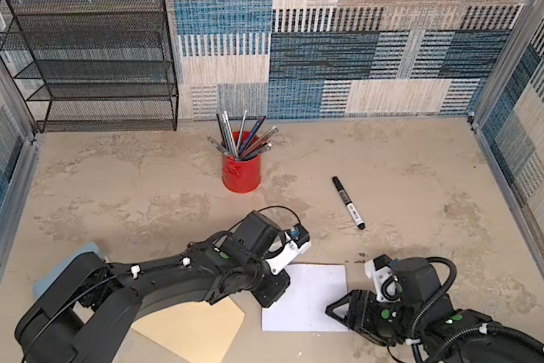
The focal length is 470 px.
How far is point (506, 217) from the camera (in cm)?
105.0
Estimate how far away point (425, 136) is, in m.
1.202
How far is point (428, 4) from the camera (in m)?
1.021
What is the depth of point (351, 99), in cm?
122.8
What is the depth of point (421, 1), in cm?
101.2
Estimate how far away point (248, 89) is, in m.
1.190
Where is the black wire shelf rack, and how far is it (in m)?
(78, 60), 1.105 m
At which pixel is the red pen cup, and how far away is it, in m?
(240, 174), 1.036 m
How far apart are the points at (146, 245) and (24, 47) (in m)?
0.526
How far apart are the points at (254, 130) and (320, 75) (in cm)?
25.4
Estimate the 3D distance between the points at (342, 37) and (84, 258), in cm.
80.8
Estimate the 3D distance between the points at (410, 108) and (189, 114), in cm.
58.9
